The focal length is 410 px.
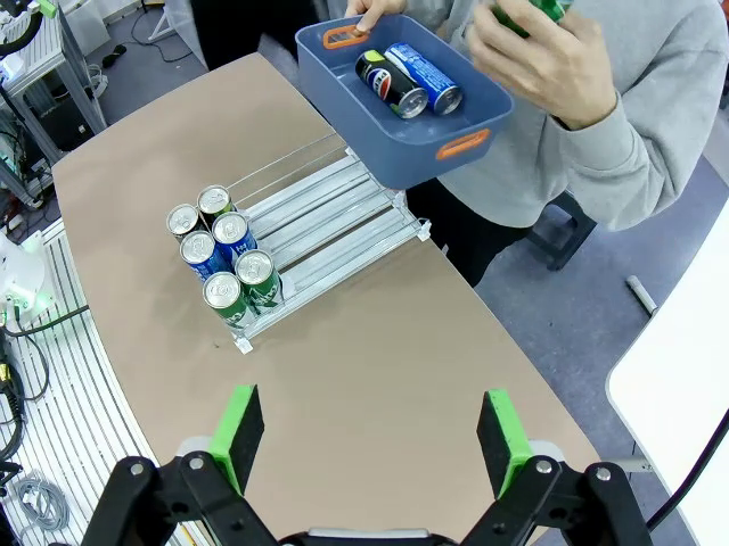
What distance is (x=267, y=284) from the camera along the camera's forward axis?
54.8 cm

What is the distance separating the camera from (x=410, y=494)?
565 millimetres

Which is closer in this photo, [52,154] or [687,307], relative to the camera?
[687,307]

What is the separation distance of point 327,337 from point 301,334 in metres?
0.042

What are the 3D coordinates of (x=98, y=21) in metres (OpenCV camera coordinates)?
(-1.835, -1.805, 1.968)

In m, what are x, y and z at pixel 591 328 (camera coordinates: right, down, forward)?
(1.008, 0.200, 1.635)

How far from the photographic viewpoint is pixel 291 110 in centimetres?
82.6

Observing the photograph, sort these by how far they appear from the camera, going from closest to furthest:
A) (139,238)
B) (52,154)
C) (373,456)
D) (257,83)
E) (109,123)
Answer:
(373,456)
(139,238)
(257,83)
(52,154)
(109,123)

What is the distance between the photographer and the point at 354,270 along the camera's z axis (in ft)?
2.260

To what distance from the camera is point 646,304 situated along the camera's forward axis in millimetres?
1638

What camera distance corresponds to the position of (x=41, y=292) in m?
0.759

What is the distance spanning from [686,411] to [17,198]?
2878mm

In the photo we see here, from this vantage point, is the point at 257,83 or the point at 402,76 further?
the point at 257,83

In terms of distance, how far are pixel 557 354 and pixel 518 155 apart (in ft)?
4.084

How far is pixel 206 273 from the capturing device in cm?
57.3

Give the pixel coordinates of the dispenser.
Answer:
[330, 222]

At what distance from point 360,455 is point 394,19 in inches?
26.40

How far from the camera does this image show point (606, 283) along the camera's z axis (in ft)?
5.622
